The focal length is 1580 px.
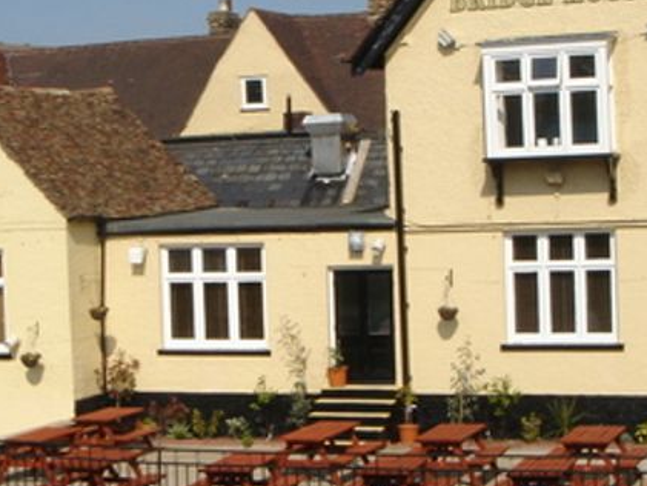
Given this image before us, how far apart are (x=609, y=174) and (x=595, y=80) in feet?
4.56

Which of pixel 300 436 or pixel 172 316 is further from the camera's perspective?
pixel 172 316

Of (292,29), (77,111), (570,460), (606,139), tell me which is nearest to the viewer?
(570,460)

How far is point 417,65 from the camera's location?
24.6 meters

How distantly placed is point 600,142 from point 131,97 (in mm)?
27812

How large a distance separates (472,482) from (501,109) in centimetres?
703

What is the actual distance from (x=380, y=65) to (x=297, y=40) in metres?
22.6

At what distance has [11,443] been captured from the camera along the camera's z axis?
2076 cm

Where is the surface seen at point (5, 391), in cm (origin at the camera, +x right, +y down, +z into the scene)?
(-526, 245, 2591)

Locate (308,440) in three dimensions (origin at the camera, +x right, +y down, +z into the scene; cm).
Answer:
(-20, 253, 2028)

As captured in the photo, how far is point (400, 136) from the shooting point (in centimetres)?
2488

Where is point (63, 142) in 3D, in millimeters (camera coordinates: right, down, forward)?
(-4553, -1767, 27567)

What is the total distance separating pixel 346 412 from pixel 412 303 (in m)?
1.99

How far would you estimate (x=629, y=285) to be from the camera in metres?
23.5

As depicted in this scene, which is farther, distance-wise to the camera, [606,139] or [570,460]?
[606,139]

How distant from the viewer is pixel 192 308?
25.9 meters

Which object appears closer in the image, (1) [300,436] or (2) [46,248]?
(1) [300,436]

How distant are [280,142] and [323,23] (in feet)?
64.3

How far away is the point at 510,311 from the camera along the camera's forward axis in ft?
79.4

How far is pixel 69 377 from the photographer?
25381 mm

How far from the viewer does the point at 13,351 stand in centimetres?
2576

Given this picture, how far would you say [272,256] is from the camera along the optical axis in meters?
25.3

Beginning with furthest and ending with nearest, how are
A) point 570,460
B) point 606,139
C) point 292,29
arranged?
point 292,29, point 606,139, point 570,460
